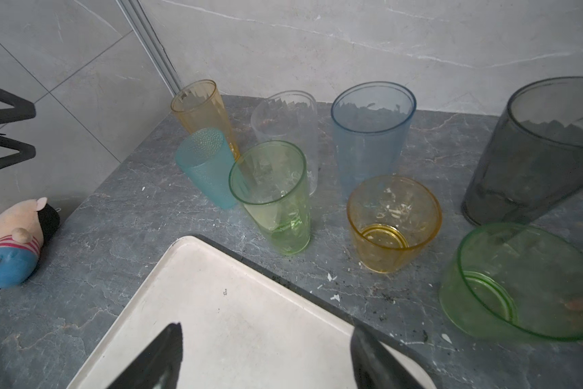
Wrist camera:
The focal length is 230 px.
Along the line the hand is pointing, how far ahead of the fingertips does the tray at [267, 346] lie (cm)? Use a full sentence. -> To be level with the tray, the gripper must still advance 11 cm.
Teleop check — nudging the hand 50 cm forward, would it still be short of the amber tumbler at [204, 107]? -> Nope.
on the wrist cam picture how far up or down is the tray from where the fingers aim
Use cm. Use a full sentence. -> In the gripper's own frame, the tray's up/down displacement from the approach line is 17 cm down.
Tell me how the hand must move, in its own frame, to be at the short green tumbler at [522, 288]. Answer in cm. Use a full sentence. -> In the end effector's own frame, reaching the short green tumbler at [522, 288] takes a move of 25 cm to the right, 8 cm down and 11 cm forward.
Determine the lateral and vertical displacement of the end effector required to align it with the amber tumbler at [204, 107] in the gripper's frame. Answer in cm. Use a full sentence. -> To center the amber tumbler at [204, 107] on the tool axis, the gripper moves 10 cm to the left and 5 cm up.
